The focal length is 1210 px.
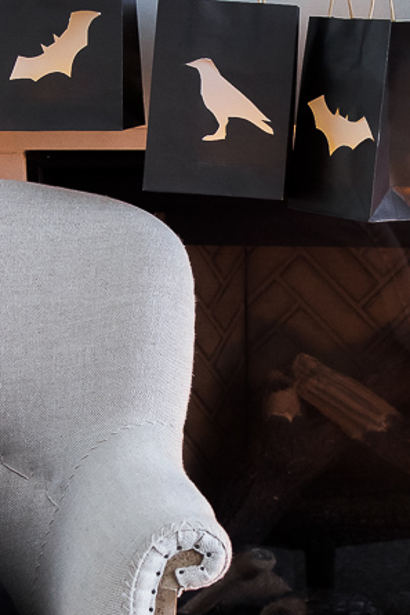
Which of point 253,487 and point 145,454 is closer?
point 145,454

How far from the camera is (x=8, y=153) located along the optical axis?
1.88 metres

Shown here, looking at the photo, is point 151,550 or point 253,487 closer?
point 151,550

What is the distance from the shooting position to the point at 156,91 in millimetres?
1514

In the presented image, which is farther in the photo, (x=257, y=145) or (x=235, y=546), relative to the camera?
(x=235, y=546)

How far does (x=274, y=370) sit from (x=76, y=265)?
49cm

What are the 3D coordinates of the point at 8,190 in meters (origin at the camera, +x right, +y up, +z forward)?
(-0.24, 0.14, 1.53)

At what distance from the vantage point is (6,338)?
4.77ft

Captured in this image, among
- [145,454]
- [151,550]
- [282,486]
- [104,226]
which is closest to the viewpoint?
[151,550]

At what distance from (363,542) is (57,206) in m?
0.70

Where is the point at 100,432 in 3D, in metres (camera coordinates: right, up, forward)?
(-0.11, -0.14, 1.32)

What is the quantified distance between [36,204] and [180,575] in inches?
23.9

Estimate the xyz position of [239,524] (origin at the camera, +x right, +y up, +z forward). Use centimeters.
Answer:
(5, -33, 185)

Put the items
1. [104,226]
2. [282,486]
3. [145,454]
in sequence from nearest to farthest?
[145,454] < [104,226] < [282,486]

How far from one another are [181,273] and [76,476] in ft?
0.93

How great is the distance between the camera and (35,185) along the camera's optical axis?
5.06 feet

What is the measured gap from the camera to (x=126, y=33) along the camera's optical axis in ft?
5.05

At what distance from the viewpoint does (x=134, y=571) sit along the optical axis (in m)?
1.04

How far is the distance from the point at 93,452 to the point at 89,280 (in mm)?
238

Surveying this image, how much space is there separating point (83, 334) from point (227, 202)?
0.46m

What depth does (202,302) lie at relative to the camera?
185cm

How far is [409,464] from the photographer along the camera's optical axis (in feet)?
5.85

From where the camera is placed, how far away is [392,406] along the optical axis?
179 centimetres
